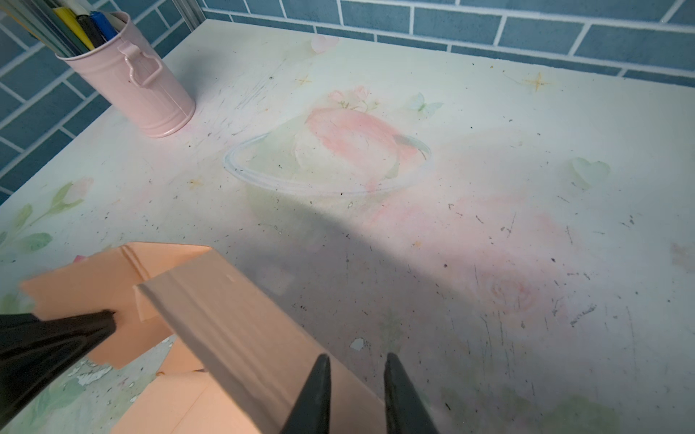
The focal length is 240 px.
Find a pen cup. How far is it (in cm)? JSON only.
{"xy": [124, 69], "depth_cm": 31.1}
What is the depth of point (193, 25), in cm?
57.1
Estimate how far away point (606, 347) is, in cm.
19.4
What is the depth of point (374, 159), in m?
0.310
